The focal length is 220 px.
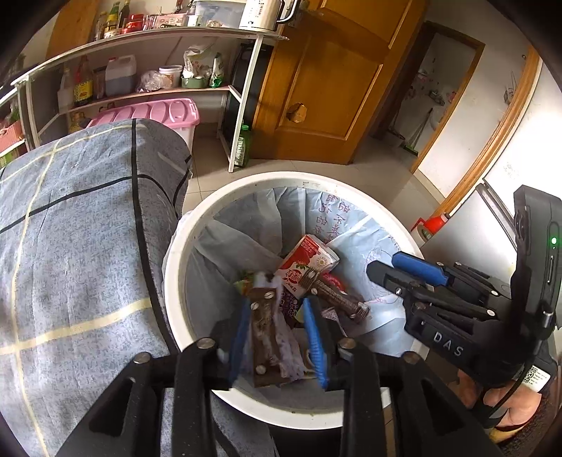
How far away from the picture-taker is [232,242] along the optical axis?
229 mm

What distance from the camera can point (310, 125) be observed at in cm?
111.6

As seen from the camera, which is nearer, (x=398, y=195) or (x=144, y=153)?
(x=144, y=153)

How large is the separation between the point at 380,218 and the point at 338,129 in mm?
1230

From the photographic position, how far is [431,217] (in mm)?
948

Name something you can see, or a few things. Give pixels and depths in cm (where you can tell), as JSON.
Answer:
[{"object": "white bin", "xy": [168, 281], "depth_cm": 13.8}, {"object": "blue checked cloth", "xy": [77, 246]}]

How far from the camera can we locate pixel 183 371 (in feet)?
0.19

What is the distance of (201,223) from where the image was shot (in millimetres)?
178

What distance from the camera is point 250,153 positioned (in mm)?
1146

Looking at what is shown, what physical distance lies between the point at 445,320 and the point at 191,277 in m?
0.18

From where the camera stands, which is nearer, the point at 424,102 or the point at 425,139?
the point at 424,102

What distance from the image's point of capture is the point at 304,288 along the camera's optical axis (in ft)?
0.85

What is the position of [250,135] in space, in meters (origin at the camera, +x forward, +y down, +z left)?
(0.987, -0.562, 0.144)

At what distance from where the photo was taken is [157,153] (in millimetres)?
268

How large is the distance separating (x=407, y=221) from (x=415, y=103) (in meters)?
2.27

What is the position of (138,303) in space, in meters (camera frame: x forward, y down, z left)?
(0.123, 0.040, 0.097)

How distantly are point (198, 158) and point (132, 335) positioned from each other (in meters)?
1.15
